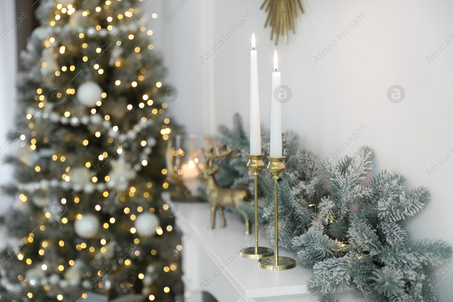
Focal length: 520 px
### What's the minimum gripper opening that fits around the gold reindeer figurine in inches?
4.3

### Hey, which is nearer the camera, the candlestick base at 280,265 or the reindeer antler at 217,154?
candlestick base

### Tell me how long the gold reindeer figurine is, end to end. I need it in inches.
9.8

